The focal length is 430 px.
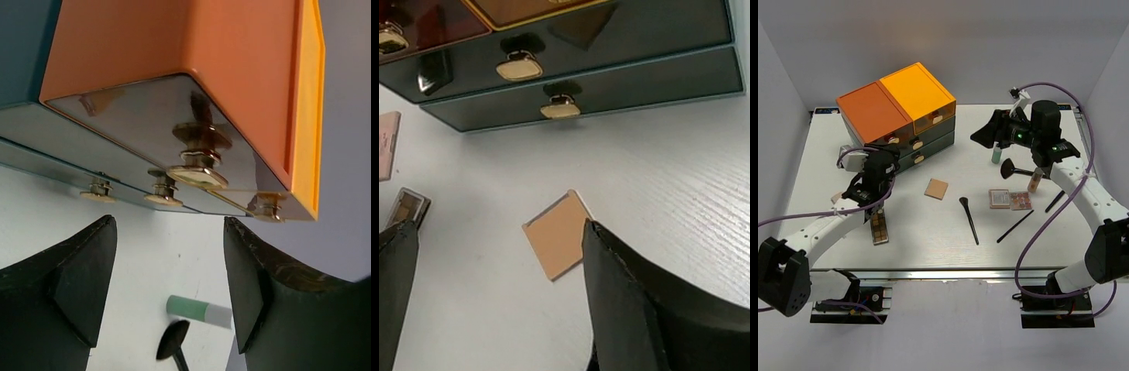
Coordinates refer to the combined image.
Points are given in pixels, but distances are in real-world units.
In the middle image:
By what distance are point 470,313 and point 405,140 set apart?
27.5 centimetres

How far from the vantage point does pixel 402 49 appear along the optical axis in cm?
36.5

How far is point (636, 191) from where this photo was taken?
424mm

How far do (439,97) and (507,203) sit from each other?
0.139 m

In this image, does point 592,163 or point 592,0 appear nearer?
point 592,0

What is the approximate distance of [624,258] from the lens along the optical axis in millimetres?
110

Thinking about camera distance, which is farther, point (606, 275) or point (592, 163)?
point (592, 163)

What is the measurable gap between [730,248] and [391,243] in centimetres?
31.8

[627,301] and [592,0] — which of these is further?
[592,0]

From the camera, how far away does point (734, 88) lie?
0.400m

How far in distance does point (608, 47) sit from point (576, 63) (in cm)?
3.6

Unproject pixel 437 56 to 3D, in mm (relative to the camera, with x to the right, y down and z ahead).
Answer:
(-113, -115, 374)

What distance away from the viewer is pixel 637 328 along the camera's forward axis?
0.088 meters

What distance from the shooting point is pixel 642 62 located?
1.197 ft

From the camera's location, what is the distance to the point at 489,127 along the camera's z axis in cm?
53.2

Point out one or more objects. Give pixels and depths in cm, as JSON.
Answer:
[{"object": "drawer box", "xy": [606, 33], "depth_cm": 33.2}, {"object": "small pink palette", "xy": [383, 145], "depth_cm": 60.8}, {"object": "tan compact", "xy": [560, 235], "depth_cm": 43.6}]

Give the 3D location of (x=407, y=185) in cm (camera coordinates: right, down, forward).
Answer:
(-21.5, 0.0, 56.9)

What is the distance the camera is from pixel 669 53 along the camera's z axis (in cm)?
35.2
